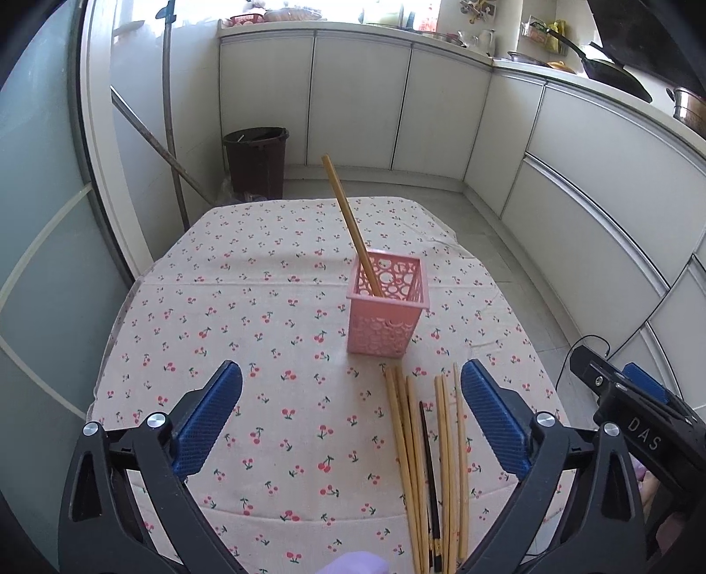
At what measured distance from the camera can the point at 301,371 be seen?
0.289m

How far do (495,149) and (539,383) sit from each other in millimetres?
1058

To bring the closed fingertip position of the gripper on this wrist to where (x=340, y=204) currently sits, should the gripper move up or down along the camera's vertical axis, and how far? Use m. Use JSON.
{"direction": "up", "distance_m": 0.120}

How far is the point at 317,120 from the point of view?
99.7 centimetres

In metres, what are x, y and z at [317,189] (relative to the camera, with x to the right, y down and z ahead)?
(-0.161, -0.447, 1.164)

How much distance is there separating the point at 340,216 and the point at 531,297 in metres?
0.739

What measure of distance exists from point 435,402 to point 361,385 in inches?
3.39

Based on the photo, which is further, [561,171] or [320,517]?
[561,171]

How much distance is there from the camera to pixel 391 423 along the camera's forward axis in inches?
10.10

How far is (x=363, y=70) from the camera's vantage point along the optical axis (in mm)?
847

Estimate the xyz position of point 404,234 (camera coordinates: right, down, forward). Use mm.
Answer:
(95, -99, 489)

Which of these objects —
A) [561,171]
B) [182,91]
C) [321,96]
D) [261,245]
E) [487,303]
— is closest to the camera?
[487,303]

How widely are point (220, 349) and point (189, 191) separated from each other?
2.400ft

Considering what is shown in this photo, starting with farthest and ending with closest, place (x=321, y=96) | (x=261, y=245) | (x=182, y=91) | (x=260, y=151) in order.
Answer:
(x=321, y=96) → (x=260, y=151) → (x=182, y=91) → (x=261, y=245)

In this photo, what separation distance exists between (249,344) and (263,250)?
17.2 centimetres

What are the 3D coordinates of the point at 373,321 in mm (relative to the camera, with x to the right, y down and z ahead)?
(20, 32, 266)

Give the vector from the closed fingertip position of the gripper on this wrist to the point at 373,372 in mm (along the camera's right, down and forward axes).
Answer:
(24, 60, 168)

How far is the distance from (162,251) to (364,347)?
654 mm

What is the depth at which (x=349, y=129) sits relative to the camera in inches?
41.00

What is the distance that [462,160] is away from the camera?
118.2 cm

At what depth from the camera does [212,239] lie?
0.439m

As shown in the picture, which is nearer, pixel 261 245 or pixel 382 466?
pixel 382 466

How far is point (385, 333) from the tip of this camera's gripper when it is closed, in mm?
153

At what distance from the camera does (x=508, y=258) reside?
0.960 m

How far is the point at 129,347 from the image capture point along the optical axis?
0.877 feet

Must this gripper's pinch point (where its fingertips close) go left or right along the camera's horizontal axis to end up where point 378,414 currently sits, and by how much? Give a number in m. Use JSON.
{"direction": "right", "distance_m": 0.028}

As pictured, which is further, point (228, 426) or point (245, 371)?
point (245, 371)
